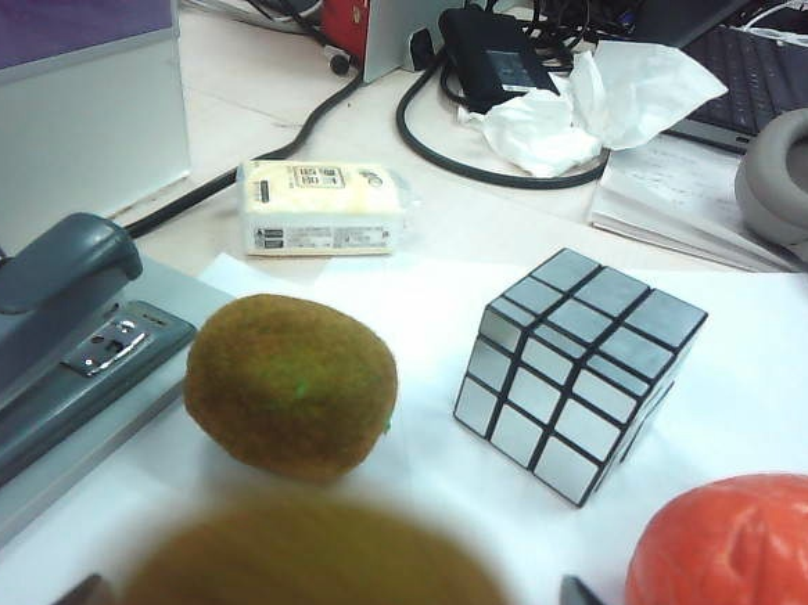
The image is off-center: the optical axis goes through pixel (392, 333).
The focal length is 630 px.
vector from the fingertips to the stapler, camera axes (x right, y forward, z up), in m?
(-0.101, 0.100, 0.033)

From the gripper camera's point of view, where exactly is the blurred kiwi? Please answer with x, y, z in m using the axes x right, y forward, z up.
(-0.023, 0.186, -0.074)

